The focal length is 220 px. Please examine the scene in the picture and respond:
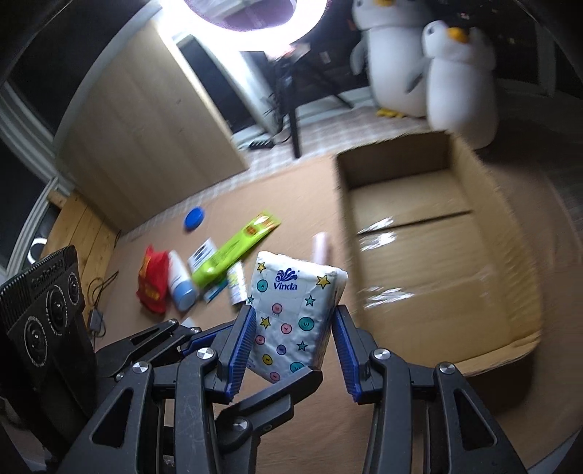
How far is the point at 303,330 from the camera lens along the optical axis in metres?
0.11

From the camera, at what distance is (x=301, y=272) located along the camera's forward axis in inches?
4.55

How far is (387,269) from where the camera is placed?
231mm

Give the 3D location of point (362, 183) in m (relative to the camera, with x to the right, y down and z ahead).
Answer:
(0.096, -0.097, 0.291)

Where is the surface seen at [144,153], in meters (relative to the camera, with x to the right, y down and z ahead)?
(-0.349, -0.236, 0.409)

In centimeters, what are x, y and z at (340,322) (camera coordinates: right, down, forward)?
(2.3, 3.3, 10.2)

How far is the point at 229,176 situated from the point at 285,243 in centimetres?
25.4

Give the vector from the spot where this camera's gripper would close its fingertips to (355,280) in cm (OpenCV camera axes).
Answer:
(5.5, -1.2, 6.7)

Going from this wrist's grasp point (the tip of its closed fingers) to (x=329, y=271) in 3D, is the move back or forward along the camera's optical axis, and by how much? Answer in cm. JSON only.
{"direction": "back", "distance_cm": 1.9}

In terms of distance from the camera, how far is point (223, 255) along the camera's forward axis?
32.9cm

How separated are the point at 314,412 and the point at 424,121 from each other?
0.48m

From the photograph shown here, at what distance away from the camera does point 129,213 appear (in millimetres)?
563

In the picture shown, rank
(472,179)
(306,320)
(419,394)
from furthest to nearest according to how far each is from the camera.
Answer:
(472,179) → (306,320) → (419,394)

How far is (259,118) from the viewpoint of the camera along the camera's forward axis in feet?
1.45

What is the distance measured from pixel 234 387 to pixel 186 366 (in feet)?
0.06

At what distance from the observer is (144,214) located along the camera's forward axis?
56.6 centimetres

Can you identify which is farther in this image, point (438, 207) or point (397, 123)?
point (397, 123)

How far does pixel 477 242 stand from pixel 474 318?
8.8 cm

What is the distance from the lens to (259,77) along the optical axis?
1.219 feet

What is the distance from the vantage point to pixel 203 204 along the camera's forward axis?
46.1 centimetres

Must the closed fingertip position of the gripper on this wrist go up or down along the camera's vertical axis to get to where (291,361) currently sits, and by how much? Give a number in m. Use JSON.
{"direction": "down", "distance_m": 0.021}

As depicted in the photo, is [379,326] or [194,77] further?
[194,77]

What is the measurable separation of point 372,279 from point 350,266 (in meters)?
0.06

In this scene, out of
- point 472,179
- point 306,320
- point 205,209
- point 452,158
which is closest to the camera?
point 306,320

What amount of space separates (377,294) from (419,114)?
1.117 ft

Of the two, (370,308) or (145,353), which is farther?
(370,308)

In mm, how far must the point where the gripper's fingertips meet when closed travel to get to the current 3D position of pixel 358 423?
155
